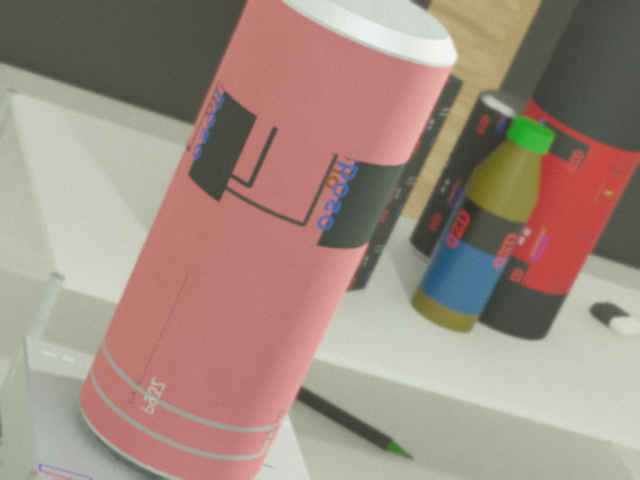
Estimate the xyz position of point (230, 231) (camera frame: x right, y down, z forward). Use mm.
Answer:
(-22, -2, 466)

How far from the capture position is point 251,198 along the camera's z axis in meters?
0.462

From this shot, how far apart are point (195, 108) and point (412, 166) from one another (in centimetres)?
257.5

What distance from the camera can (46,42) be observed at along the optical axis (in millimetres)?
3675

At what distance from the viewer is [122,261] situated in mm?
1174

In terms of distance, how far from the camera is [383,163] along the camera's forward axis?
18.32 inches

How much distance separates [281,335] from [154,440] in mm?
43

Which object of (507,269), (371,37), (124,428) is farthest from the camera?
(507,269)

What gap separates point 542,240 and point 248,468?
33.17 inches

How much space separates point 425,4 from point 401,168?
11.117 feet

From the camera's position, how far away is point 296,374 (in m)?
0.490

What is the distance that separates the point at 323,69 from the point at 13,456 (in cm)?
13.7

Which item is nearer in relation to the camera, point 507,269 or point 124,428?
point 124,428

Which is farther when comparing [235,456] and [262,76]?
[235,456]

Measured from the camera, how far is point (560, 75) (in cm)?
130.1

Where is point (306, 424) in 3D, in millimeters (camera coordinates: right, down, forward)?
(-10, 138, 1412)

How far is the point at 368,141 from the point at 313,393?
99.0 cm

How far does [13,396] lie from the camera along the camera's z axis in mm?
523

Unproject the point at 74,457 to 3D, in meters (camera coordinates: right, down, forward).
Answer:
(-0.063, 0.056, 0.485)

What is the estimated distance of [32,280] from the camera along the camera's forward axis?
56.60 inches

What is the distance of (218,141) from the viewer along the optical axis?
0.466 m

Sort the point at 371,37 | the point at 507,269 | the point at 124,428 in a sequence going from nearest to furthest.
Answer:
1. the point at 371,37
2. the point at 124,428
3. the point at 507,269

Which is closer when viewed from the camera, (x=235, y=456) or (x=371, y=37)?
(x=371, y=37)
